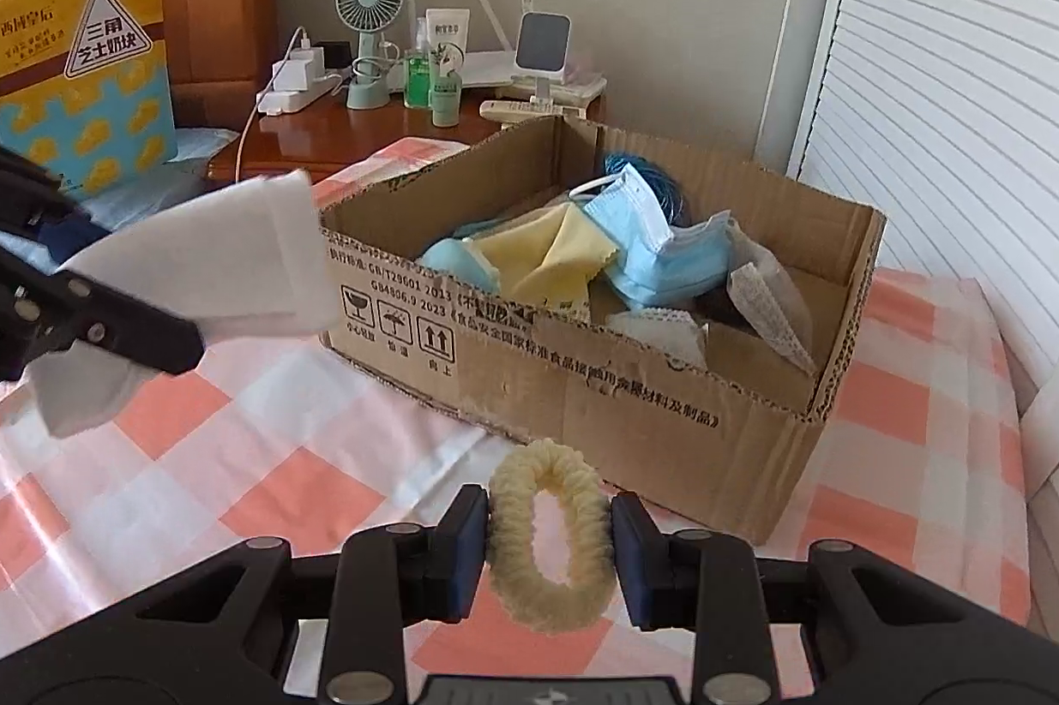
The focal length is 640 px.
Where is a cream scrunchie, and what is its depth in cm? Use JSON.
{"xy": [536, 601], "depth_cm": 12.5}
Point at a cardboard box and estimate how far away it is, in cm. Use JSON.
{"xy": [717, 447], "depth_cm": 23.3}
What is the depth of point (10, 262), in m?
0.108
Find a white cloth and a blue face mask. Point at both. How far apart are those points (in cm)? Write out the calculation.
White cloth: pixel (236, 261), depth ≈ 18.3 cm
Blue face mask: pixel (664, 265), depth ≈ 33.2 cm
Offset across the image ≈ 16.0 cm
Depth offset = 33.2 - 18.3 = 14.9 cm
Total distance = sqrt(offset across the image^2 + depth offset^2) = sqrt(16.0^2 + 14.9^2) = 21.9 cm
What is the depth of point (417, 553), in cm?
9.9
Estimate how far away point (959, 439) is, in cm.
31.5
